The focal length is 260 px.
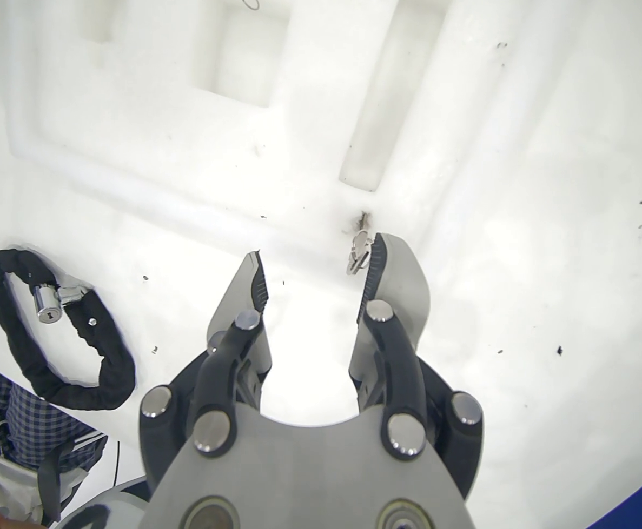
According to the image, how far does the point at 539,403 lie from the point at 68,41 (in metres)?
0.435

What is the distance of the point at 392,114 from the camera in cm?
12.6

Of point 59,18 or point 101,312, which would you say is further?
point 101,312

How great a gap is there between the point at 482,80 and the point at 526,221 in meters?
0.095

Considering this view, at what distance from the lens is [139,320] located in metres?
0.255

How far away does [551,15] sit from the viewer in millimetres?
94

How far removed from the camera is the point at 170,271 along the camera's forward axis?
226mm

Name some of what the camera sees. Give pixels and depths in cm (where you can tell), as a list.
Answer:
- small silver key [359, 252]
- white foam tray [144, 141]: 15.0 cm
- black sleeved chain lock [46, 304]

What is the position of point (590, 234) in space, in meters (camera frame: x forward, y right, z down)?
(0.154, 0.174, -0.019)

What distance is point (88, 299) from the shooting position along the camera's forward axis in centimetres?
24.7

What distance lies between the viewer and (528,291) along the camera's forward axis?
0.575 ft

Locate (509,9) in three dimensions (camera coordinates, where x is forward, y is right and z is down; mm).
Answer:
(97, 83, -112)

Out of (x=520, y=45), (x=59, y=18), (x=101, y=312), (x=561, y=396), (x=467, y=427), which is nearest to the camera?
(x=467, y=427)

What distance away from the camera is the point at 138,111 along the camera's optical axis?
14.5 centimetres

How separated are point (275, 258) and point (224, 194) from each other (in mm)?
67

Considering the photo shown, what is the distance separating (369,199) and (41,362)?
0.453m

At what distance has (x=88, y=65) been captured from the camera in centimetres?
14.1

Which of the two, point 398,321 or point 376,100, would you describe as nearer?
point 398,321
